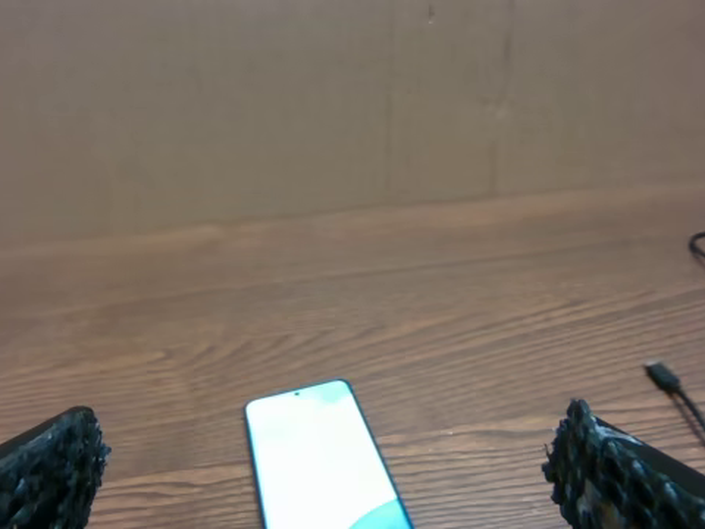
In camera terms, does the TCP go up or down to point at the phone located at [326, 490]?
down
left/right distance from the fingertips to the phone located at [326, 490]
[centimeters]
0.5 cm left
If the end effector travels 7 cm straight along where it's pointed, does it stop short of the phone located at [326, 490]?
yes
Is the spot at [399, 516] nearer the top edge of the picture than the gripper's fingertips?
no
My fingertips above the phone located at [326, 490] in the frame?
yes
